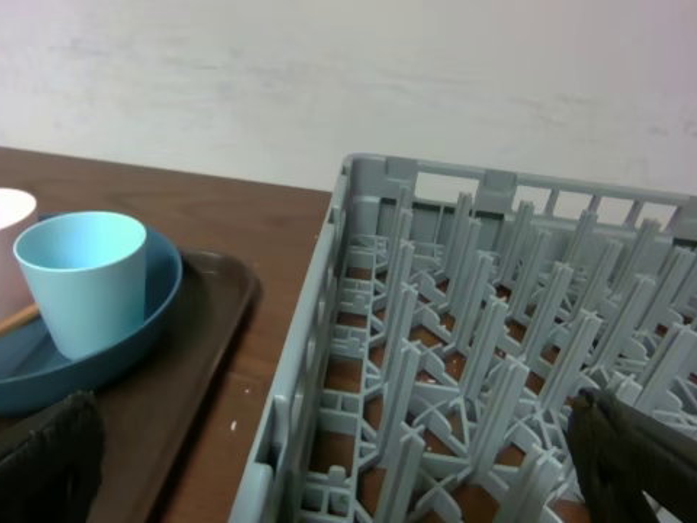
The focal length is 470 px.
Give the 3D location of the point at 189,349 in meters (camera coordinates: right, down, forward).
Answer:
(-0.117, 0.065, 0.342)

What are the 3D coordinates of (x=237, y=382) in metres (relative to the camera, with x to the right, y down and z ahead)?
(-0.077, 0.084, 0.323)

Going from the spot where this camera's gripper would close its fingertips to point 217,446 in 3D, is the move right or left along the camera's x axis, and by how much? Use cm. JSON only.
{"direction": "left", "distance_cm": 7.4}

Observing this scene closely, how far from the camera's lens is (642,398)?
0.311 metres

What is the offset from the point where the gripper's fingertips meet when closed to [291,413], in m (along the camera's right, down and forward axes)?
(-0.018, 0.026, 0.093)

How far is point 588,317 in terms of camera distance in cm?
27.4

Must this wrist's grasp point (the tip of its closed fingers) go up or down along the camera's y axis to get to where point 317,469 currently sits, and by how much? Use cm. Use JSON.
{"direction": "down", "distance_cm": 8.4}

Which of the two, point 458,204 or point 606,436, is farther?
point 458,204

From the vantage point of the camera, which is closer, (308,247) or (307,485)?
(307,485)

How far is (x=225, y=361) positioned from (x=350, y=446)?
0.113 metres

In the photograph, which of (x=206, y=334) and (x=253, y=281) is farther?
(x=253, y=281)

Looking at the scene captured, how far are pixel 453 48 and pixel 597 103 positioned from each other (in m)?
0.174

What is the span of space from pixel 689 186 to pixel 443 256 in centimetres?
34.2

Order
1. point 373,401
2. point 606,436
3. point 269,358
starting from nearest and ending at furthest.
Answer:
1. point 606,436
2. point 373,401
3. point 269,358

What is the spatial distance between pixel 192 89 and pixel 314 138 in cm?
16.3

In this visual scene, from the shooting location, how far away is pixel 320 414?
0.943ft

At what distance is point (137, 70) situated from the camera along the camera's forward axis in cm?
57.0

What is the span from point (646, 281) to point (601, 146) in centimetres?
29.4

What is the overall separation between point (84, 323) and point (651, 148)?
60.4cm

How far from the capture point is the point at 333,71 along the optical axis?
0.549 metres

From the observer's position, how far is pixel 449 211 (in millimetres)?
470

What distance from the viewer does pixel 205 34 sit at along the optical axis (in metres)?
0.542

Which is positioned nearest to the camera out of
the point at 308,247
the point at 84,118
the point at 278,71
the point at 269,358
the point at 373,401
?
the point at 373,401

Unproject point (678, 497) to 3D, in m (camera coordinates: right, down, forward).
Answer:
(0.047, 0.034, 0.070)

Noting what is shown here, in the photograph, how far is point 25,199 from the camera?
12.81 inches

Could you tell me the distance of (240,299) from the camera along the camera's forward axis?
398mm

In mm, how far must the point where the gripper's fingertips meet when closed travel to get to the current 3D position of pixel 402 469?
122
